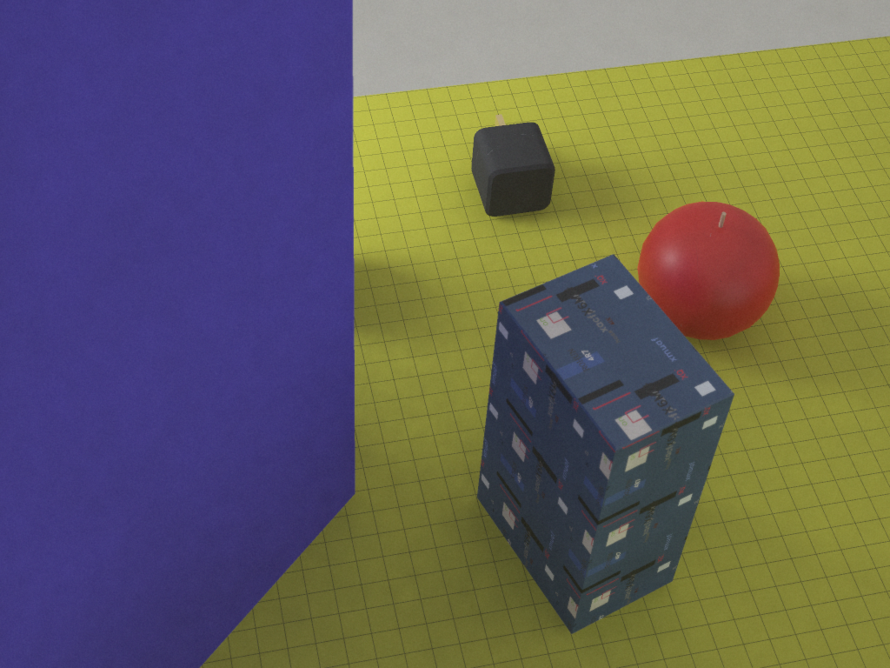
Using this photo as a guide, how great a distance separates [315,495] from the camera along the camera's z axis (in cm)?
73.3

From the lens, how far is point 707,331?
825mm

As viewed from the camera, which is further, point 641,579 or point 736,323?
point 736,323

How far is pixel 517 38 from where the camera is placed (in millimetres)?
2403

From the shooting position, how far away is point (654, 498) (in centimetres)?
66.5

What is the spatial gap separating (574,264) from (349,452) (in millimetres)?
222

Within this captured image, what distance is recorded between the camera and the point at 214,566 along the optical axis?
26.29 inches

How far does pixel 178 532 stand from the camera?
618mm

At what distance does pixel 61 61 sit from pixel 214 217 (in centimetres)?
11.9

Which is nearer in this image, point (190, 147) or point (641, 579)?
point (190, 147)

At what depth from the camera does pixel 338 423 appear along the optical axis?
712 mm

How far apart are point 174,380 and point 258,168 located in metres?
0.089

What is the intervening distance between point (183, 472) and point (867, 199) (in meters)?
0.534

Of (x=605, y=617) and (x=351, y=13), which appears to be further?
(x=605, y=617)

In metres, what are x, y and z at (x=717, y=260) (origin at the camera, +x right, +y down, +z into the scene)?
(0.151, -0.041, 0.805)

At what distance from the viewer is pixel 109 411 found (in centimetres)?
52.1

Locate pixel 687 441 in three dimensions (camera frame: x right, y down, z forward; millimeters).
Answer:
(106, 47, 638)
